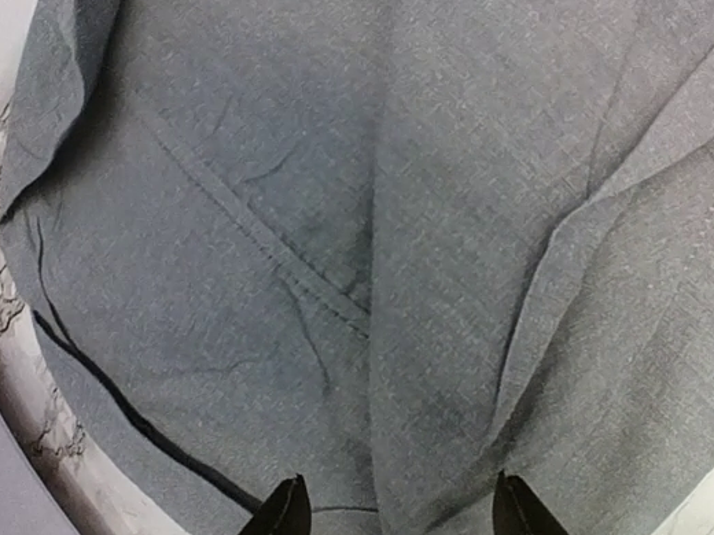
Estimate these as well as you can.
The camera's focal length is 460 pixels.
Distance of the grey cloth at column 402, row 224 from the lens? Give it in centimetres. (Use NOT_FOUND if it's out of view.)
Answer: 11.4 cm.
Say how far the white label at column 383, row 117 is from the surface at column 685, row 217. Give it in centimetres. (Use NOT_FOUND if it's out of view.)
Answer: NOT_FOUND
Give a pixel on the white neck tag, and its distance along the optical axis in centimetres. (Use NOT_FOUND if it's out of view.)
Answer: NOT_FOUND
